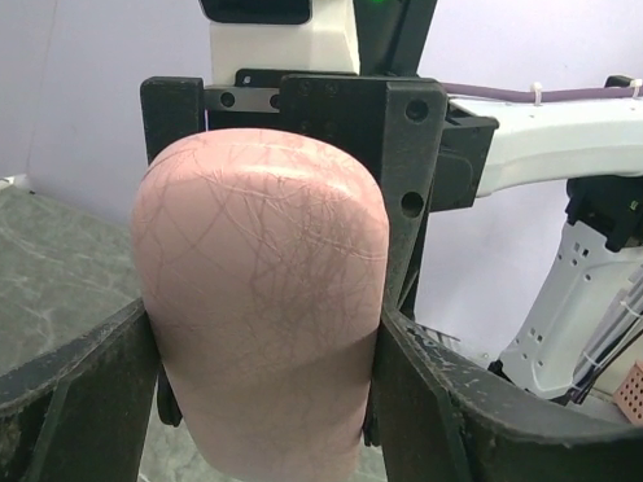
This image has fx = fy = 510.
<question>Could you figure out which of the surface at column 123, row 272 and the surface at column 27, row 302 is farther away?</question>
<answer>the surface at column 123, row 272</answer>
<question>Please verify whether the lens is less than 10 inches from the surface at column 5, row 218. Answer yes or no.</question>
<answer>no</answer>
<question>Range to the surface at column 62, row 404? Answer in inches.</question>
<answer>3.1 inches</answer>
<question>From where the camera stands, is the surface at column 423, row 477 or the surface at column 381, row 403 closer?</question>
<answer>the surface at column 423, row 477</answer>
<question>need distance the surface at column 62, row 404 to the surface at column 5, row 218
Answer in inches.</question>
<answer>28.7 inches</answer>
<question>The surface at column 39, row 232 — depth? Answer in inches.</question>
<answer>27.2 inches</answer>
